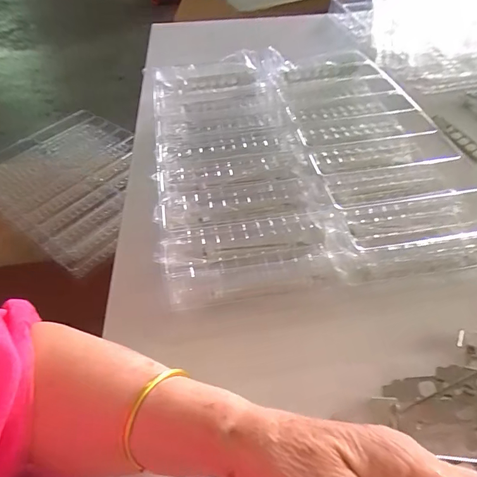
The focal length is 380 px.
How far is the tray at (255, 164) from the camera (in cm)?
46.3
